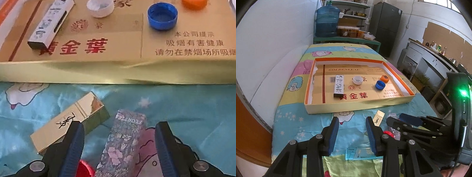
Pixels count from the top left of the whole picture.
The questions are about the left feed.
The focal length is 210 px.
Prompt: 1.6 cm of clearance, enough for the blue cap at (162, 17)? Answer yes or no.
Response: no

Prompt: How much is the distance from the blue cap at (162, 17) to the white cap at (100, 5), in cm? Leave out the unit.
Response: 7.2

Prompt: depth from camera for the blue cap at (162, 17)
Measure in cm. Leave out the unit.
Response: 20.3

